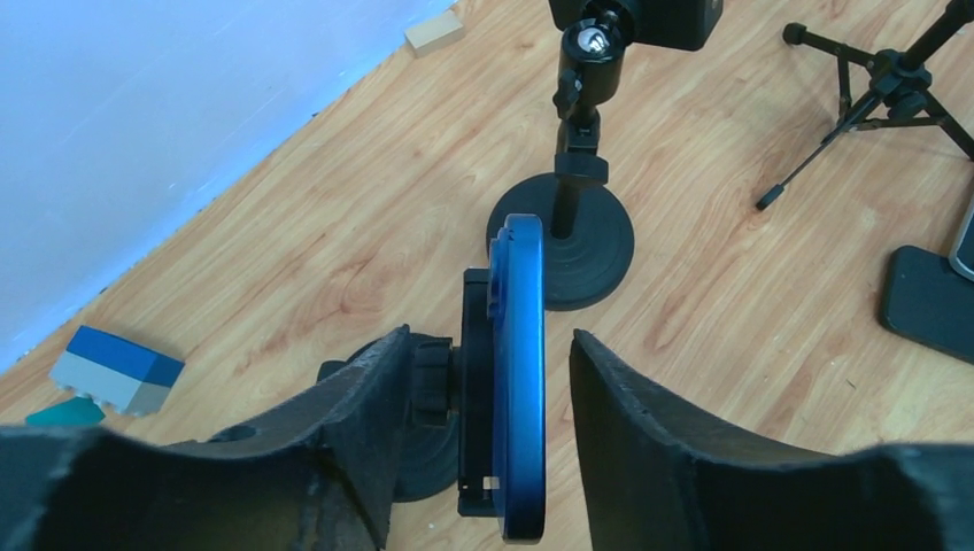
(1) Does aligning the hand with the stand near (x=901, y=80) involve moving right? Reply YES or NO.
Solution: YES
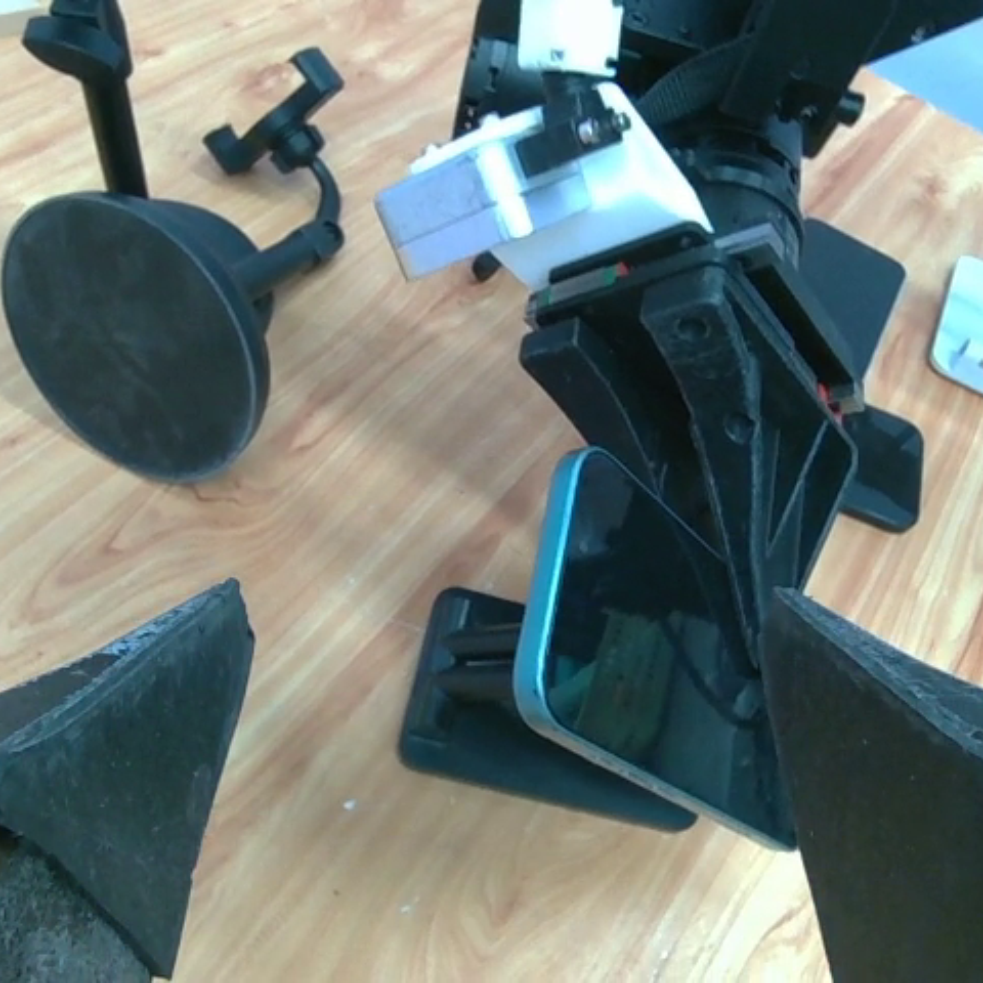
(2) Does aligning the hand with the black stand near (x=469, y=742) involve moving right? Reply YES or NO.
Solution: NO
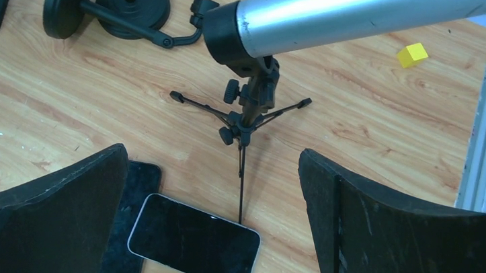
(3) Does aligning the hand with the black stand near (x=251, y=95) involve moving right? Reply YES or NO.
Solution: YES
